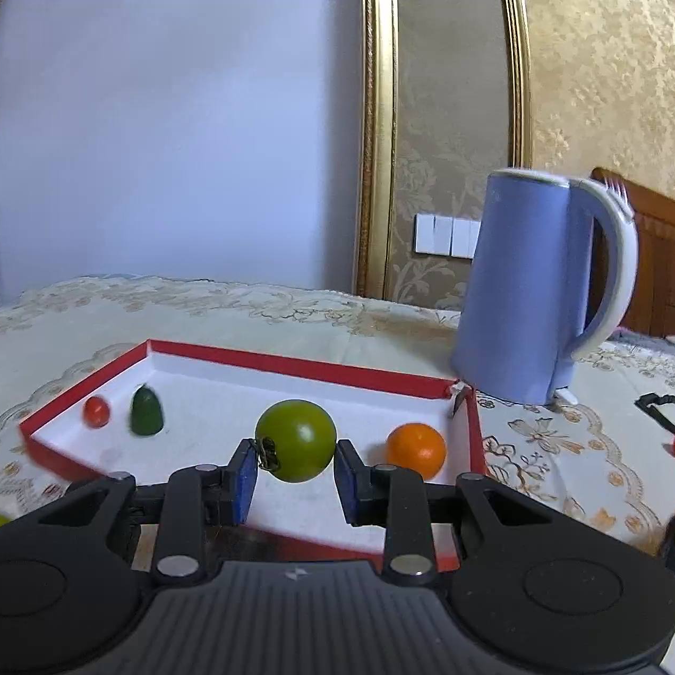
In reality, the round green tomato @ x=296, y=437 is 0.028 metres wide.
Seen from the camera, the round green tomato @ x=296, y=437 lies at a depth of 0.130 metres.
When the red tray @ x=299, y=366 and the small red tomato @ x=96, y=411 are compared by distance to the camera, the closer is the small red tomato.
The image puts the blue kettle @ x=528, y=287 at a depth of 0.328 metres.
